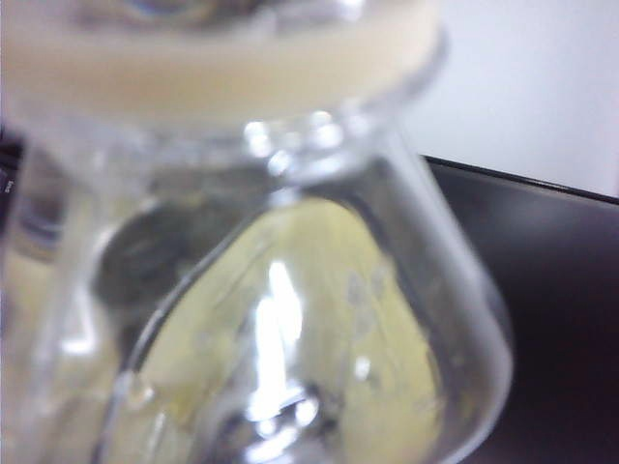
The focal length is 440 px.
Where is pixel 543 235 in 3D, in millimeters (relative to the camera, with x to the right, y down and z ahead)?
(98, 2, 190)

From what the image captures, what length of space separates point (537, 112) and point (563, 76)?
1.8 centimetres

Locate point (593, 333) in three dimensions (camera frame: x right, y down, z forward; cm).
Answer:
(11.6, 4.3, 18.4)

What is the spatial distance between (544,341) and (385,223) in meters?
0.082

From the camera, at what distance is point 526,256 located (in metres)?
0.190

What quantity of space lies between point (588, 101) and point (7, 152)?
248 mm

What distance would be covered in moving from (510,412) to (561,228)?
8.0 cm

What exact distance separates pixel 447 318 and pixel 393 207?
53 mm

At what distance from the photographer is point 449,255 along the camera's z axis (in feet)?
0.626

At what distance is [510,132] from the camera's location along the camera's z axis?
19.3cm

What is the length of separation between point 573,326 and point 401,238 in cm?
7.9

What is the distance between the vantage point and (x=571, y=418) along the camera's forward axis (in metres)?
0.181

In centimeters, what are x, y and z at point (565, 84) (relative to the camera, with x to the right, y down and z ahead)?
(10.7, -6.2, 18.9)

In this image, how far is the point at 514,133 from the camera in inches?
7.61

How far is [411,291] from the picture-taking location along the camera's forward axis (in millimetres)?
187

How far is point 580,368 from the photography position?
0.599ft

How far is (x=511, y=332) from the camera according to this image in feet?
0.607

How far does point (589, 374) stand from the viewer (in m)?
0.182
